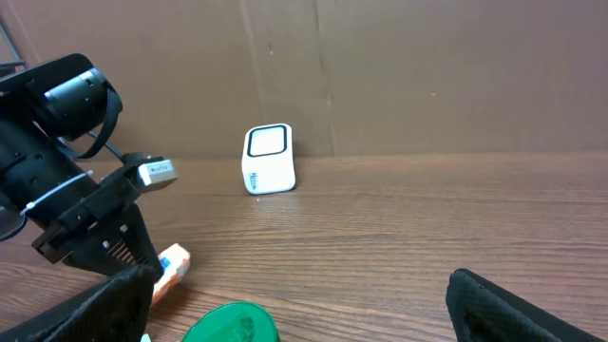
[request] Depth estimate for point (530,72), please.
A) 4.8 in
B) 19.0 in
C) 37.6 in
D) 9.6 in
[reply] B)
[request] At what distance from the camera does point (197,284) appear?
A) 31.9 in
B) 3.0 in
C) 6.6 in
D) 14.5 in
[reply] D)
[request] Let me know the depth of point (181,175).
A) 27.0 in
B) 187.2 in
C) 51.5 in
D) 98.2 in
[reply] A)
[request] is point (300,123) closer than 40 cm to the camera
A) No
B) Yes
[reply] A)
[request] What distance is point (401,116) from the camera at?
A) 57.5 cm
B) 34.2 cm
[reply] A)
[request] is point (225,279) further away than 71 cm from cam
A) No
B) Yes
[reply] A)
